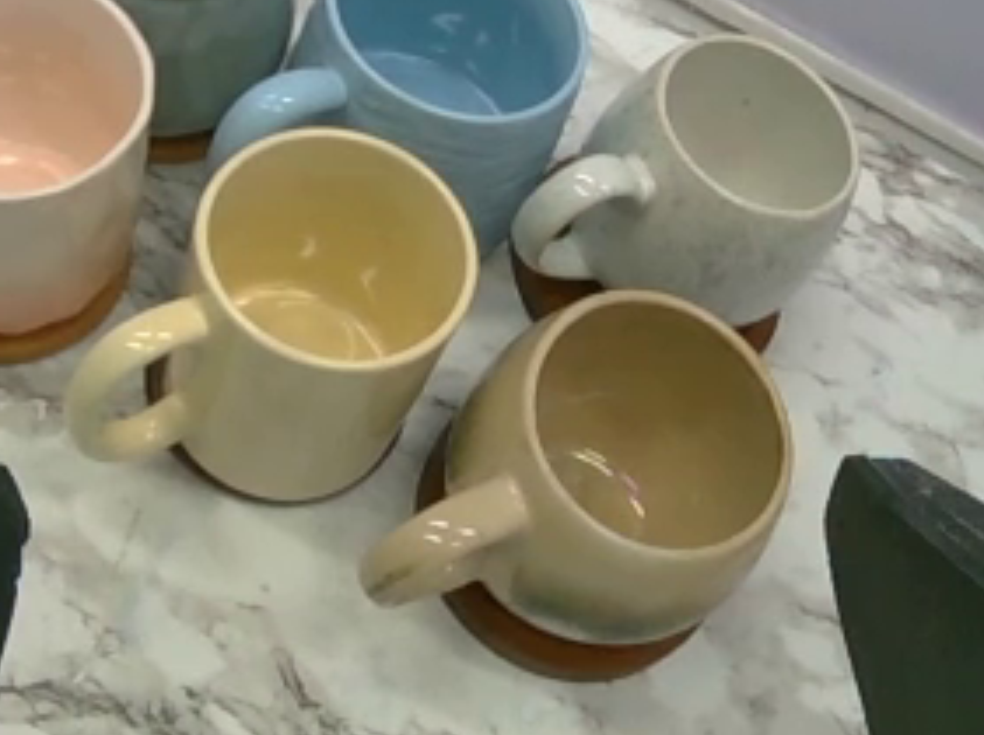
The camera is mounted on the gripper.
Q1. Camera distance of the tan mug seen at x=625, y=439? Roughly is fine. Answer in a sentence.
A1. The tan mug seen at x=625, y=439 is at a depth of 46 centimetres.

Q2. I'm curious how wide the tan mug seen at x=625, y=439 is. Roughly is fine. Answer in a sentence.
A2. The tan mug seen at x=625, y=439 has a width of 9 centimetres.

